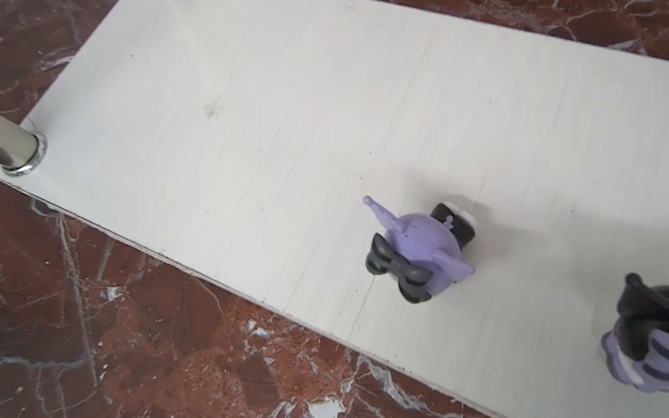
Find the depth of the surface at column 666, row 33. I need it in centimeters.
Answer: 30.7
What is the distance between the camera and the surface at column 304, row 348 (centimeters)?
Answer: 27.7
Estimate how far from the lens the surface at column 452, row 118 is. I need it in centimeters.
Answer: 24.3
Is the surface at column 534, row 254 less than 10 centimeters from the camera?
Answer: No
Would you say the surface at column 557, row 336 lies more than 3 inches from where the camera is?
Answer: Yes
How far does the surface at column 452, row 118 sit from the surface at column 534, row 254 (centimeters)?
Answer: 8.4
